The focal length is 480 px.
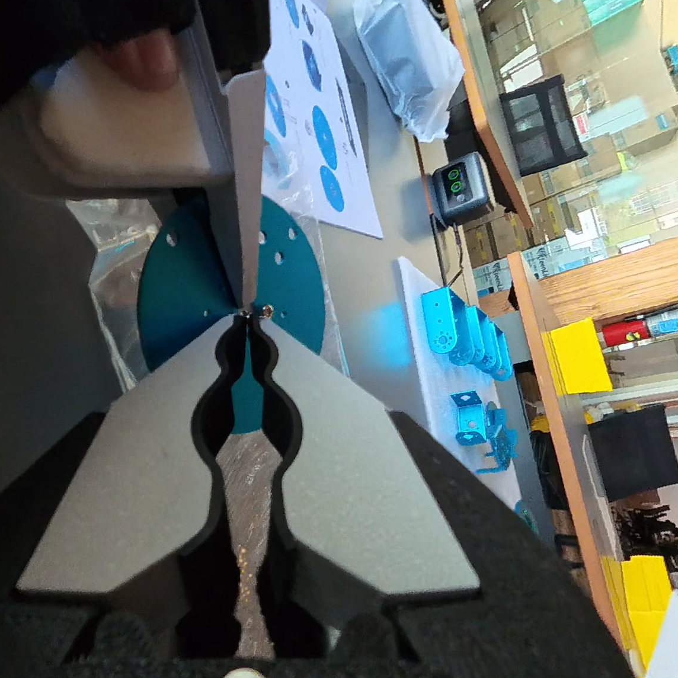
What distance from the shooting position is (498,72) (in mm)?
4948

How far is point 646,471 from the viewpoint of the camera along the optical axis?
219.0cm

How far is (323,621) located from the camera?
0.070m

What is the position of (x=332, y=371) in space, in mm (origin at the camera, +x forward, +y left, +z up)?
(109, 3, -8)

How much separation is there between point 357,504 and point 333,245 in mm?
287

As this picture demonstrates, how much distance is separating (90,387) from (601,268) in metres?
2.766

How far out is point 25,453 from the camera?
0.119m

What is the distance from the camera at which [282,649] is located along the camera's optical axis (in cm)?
18.8

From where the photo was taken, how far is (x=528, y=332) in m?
1.316

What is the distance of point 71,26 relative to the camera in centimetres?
8.0

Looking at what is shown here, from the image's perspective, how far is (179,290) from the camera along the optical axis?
0.133 meters

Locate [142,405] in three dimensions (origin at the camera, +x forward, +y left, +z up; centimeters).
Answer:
(9.1, 4.0, -1.4)

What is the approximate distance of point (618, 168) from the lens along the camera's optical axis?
4252 mm

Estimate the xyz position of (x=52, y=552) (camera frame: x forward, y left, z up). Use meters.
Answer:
(0.060, 0.041, -0.031)
